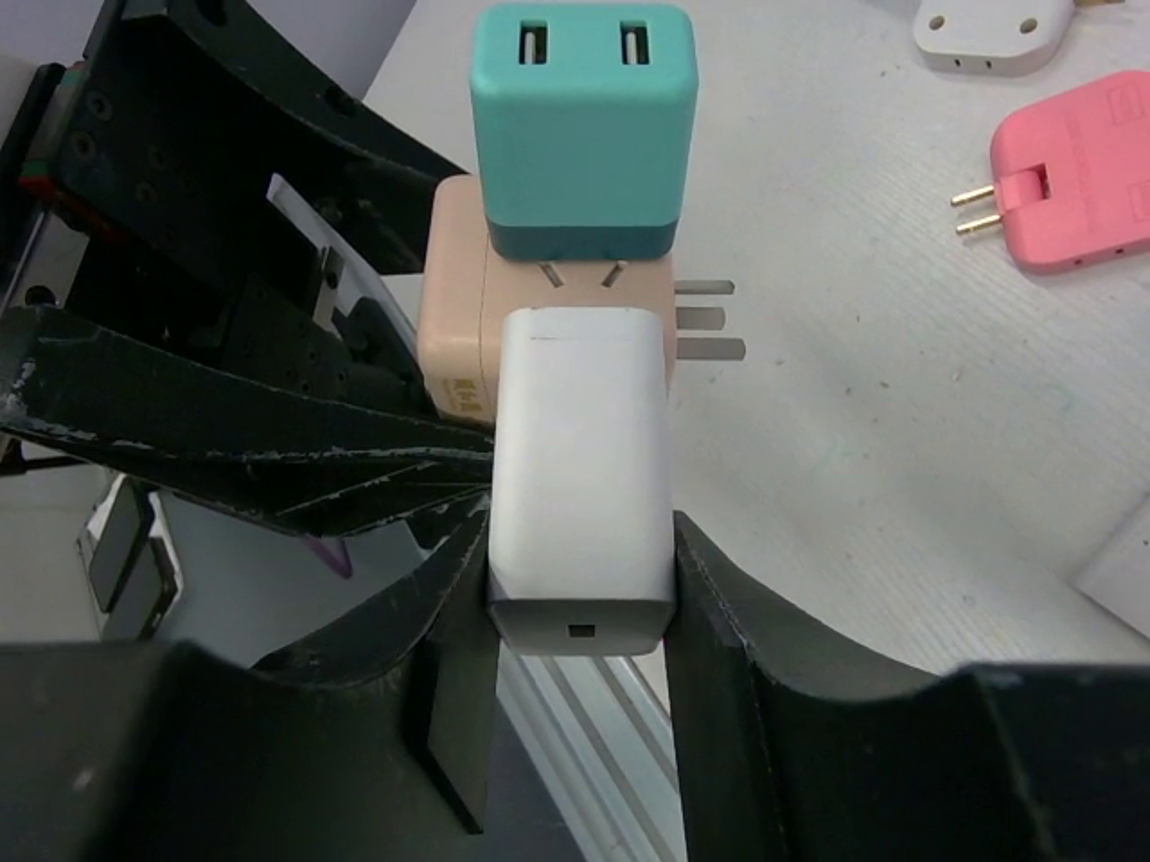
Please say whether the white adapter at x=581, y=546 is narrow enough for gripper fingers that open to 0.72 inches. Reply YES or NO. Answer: NO
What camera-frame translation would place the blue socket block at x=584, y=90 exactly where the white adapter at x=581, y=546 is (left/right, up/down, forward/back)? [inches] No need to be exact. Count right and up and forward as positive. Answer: 0, -3, 0
